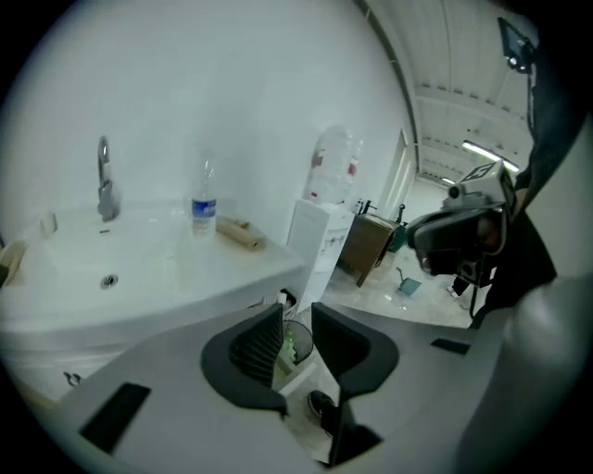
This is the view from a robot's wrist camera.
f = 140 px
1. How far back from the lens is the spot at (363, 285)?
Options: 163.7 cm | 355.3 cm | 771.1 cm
163.7 cm
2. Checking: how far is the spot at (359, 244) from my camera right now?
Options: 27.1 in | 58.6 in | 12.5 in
58.6 in
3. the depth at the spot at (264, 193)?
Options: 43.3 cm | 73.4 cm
73.4 cm
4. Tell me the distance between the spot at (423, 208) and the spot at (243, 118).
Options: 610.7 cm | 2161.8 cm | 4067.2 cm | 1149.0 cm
610.7 cm
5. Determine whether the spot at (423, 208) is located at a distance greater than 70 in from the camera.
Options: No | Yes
Yes
